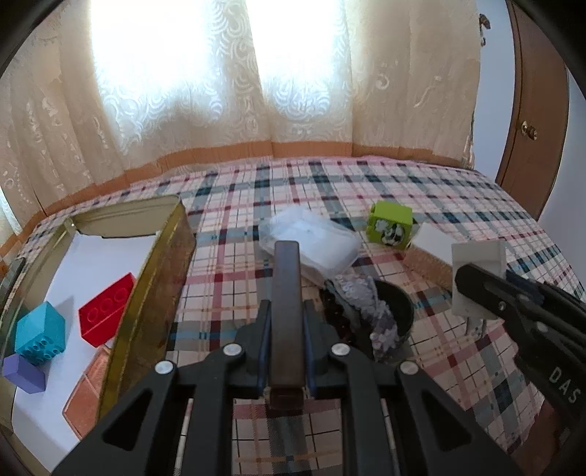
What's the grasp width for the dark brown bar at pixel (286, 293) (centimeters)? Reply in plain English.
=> The real-world width of the dark brown bar at pixel (286, 293) is close to 1.5 centimeters.
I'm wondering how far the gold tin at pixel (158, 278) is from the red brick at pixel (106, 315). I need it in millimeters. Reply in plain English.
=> Taking depth into account, the red brick at pixel (106, 315) and the gold tin at pixel (158, 278) are 57 millimeters apart.
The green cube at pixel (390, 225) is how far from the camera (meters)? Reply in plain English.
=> The distance from the camera to the green cube at pixel (390, 225) is 0.190 meters.
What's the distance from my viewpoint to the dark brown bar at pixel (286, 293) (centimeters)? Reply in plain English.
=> The dark brown bar at pixel (286, 293) appears at a camera distance of 11.7 centimeters.
